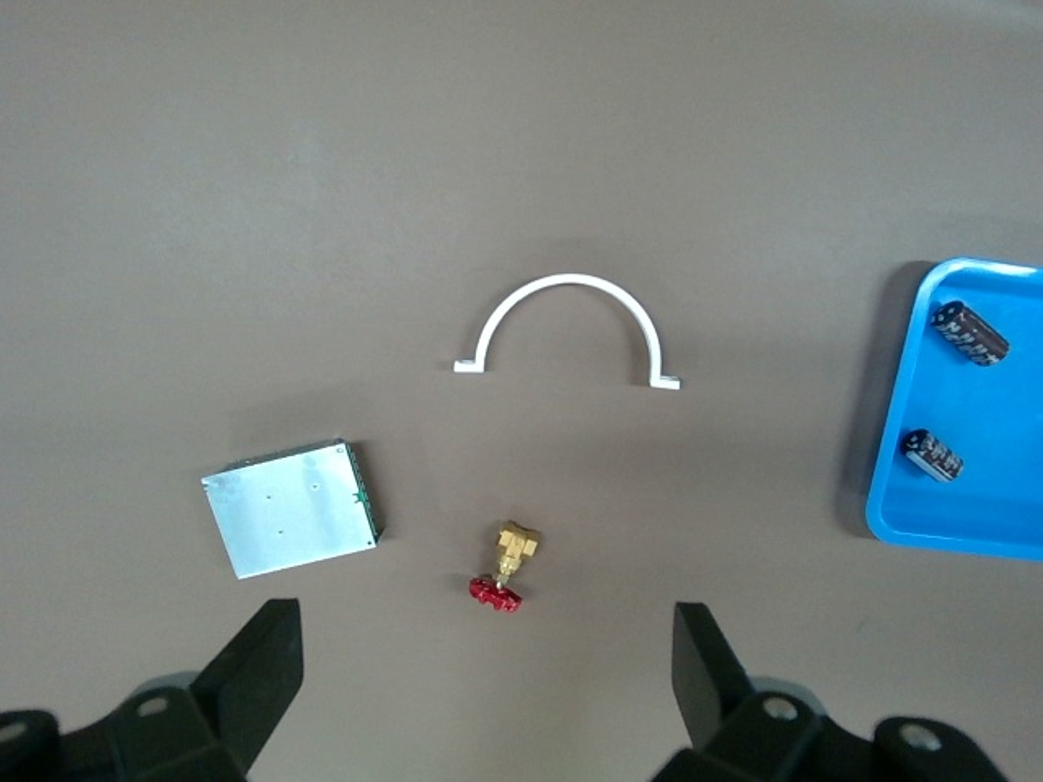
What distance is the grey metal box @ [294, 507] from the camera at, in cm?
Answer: about 54.6 cm
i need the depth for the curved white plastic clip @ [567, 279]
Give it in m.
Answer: about 0.536 m
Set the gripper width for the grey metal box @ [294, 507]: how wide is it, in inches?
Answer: about 5.3 in
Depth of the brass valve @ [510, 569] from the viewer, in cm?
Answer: about 57.8 cm
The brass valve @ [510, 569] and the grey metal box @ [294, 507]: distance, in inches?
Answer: about 7.9 in
